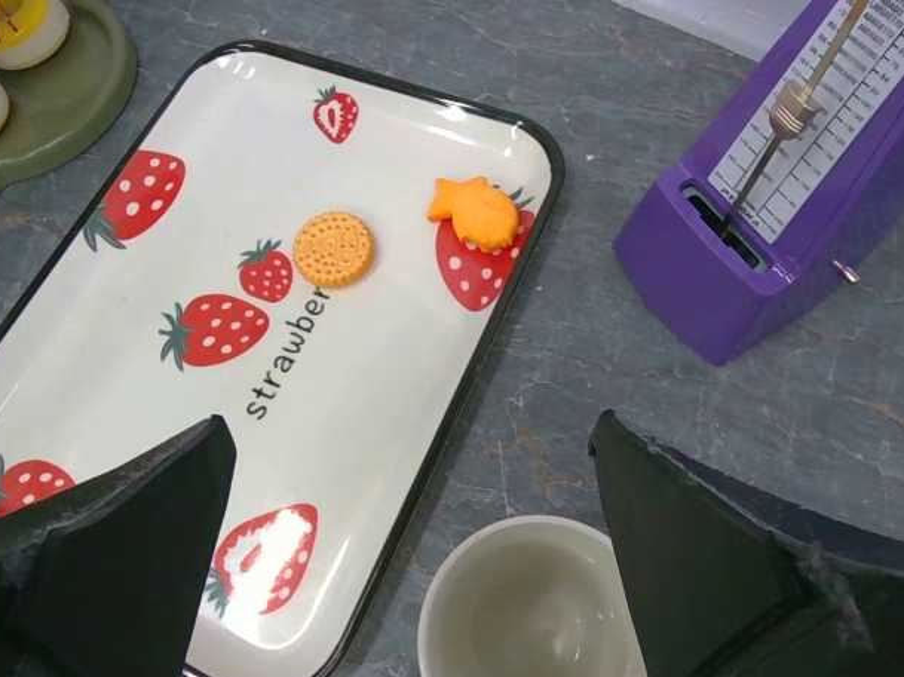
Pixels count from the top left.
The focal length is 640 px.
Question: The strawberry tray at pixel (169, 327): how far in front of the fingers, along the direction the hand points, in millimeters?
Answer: ~170 mm

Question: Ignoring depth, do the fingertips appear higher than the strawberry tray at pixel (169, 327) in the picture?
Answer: no

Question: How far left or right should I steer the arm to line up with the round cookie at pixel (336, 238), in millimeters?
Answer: left: 47 mm

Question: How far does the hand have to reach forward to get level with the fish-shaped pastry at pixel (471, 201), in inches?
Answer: ~8.7 in

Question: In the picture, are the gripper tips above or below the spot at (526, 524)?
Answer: above

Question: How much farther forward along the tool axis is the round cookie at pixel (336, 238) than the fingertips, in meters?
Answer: ~0.211 m

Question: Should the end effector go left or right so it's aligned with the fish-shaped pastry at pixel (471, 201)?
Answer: right

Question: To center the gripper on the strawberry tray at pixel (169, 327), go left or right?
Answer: left

